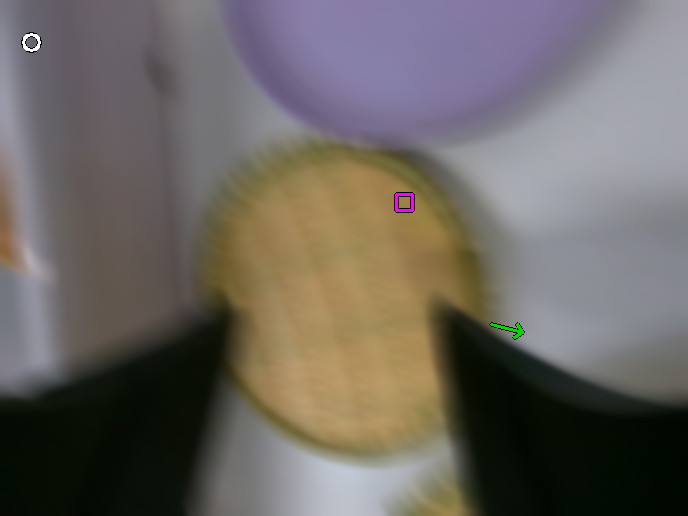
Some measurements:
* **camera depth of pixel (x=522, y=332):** 206 millimetres
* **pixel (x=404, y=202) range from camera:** 206 millimetres
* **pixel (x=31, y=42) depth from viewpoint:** 184 millimetres
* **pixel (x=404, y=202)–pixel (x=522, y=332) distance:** 86 millimetres
